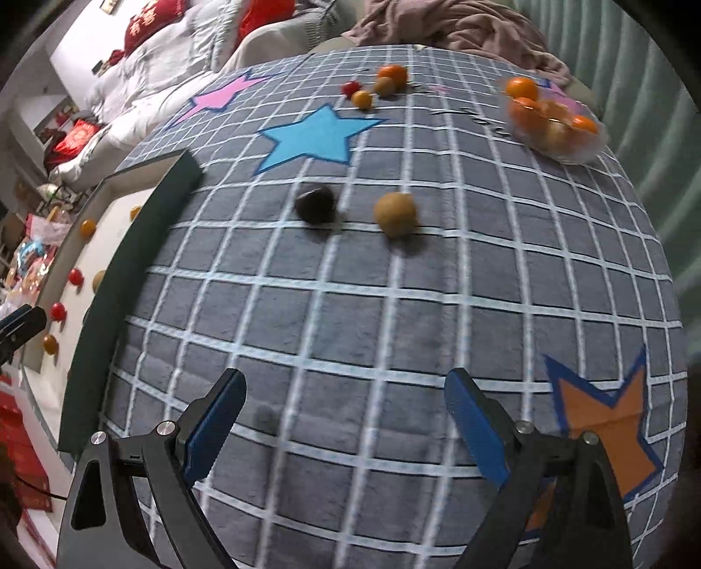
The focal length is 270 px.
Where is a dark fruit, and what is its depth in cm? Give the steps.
Pixel: (316, 204)
Edges: (296, 215), (337, 200)
Span in the image = √((337 − 296)² + (215 − 200)²) = 44 px
Physical span ≈ 2.7 cm
Depth = focal length × physical span ÷ span in the image = 270 × 2.7 ÷ 44 = 16.6 cm
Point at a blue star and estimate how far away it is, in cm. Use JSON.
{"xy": [313, 138], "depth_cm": 21.5}
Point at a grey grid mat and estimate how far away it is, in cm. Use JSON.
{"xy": [394, 315], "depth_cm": 13.4}
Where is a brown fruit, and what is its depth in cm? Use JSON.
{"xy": [395, 213], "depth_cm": 13.8}
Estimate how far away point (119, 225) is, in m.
0.22
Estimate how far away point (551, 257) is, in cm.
13.3
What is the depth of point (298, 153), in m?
0.21
